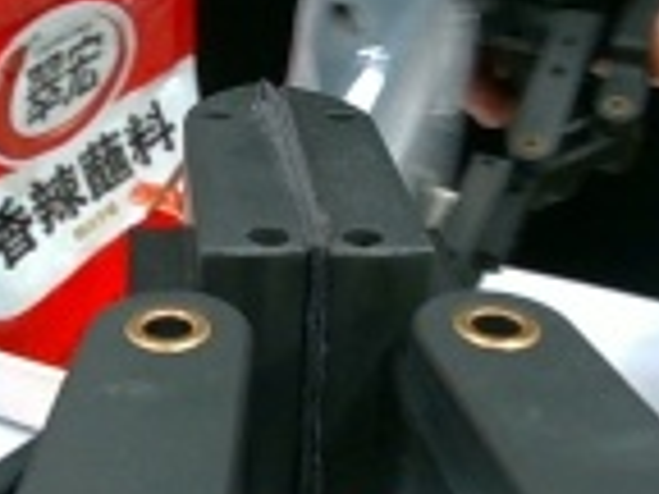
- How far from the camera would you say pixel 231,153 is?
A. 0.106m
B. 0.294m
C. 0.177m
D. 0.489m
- A
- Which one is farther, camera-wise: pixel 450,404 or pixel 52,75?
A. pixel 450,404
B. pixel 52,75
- B
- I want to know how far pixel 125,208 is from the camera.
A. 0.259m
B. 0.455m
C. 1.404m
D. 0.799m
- B
